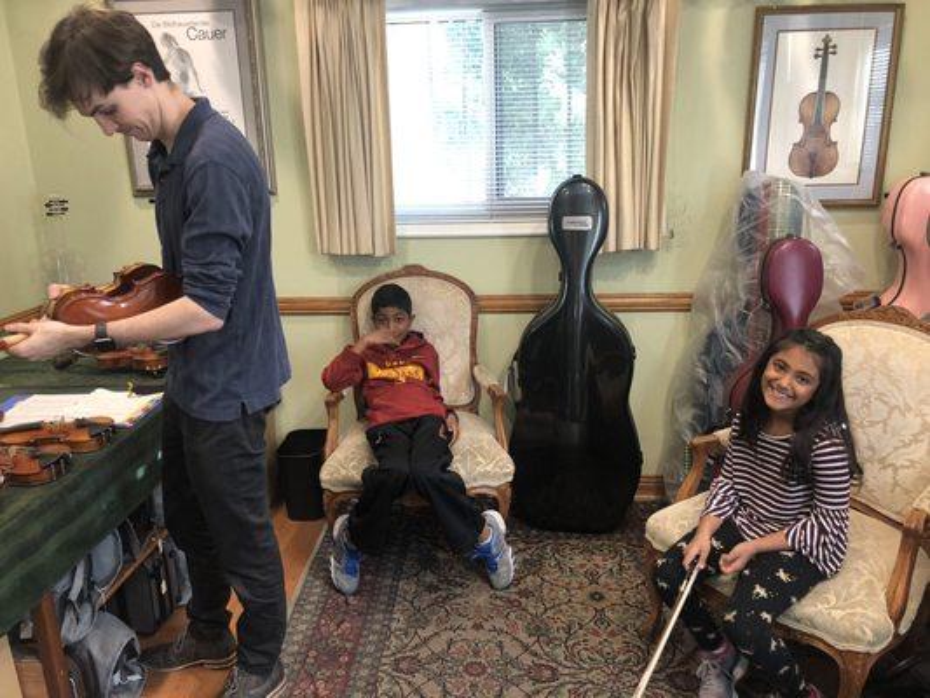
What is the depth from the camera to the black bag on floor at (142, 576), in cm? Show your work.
Opposite edges: (165, 533), (105, 609)
True span across the view ≈ 27.1 cm
Apparent span = √((165 − 105)² + (609 − 533)²) = 97 px
Focal length ≈ 730 px
Depth = focal length × true span ÷ apparent span = 730 × 27.1 ÷ 97 = 203.9 cm
